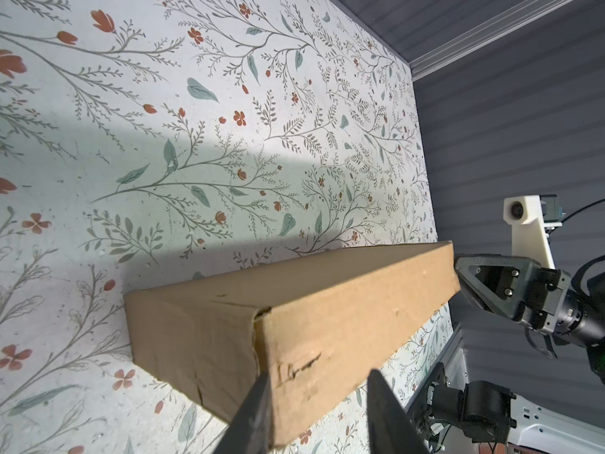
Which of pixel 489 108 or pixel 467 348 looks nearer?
pixel 489 108

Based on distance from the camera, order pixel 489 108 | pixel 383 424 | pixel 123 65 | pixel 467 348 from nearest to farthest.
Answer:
pixel 383 424
pixel 123 65
pixel 489 108
pixel 467 348

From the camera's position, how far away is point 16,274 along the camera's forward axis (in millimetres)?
176

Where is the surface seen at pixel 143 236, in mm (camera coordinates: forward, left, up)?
(227, 127, -7)

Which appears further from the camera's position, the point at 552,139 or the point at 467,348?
the point at 467,348

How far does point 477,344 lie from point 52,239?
952mm

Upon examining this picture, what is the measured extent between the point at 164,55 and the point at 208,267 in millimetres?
187

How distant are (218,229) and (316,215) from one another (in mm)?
149

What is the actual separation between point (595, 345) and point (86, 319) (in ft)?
1.694

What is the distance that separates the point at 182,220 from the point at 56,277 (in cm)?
9.1

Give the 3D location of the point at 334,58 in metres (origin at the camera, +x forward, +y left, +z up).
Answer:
(0.469, -0.057, 0.270)

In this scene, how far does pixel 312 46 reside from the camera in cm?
42.7

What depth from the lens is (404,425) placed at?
67 mm

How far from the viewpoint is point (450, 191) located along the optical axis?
779 millimetres

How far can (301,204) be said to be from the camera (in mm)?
366

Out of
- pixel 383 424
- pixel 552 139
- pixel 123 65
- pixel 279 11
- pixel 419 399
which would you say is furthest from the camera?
pixel 552 139

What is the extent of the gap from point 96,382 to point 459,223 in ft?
2.747

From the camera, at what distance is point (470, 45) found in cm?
71.1

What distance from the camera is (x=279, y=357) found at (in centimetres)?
10.5

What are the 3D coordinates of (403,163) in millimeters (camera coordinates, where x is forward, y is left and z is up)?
(634, -242, 140)

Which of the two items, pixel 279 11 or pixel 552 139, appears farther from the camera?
pixel 552 139

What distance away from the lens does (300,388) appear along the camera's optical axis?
4.41 inches

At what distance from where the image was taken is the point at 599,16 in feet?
1.801
